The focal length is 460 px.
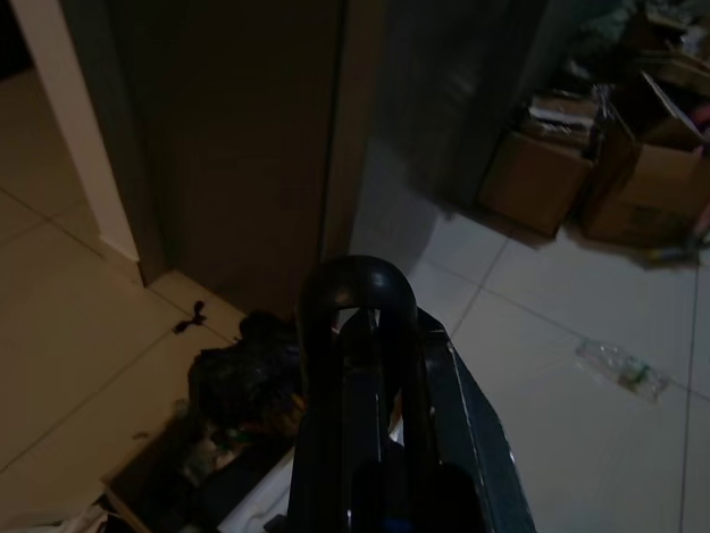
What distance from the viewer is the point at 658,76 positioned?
1.184 metres

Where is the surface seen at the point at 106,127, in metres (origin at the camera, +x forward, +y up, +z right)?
(0.836, 0.253, -0.455)

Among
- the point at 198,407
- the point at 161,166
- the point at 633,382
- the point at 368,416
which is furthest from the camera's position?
the point at 633,382

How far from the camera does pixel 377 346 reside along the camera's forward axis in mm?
87

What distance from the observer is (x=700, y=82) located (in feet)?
3.807

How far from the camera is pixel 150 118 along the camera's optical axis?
0.825 meters

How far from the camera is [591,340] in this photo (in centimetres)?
109.7

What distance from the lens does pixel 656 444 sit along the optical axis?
95.0cm

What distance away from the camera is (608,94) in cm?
126.7

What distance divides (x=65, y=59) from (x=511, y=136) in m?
0.995

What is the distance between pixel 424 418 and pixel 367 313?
0.074ft

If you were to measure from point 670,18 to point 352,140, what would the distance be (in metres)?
1.226

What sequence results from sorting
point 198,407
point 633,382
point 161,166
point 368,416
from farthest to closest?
point 633,382 → point 161,166 → point 198,407 → point 368,416

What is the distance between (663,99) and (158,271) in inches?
51.78

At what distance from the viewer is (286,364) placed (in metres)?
0.775

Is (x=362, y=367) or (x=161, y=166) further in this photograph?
(x=161, y=166)

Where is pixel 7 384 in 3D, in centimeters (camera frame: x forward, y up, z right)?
(92.6, -23.9, -70.2)

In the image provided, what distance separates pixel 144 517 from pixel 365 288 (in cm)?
80.2

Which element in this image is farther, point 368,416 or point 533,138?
point 533,138

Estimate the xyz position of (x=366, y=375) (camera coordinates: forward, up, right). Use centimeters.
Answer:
(8.2, -1.9, 0.2)

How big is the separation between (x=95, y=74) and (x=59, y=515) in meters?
0.754

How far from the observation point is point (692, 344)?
112.9 cm
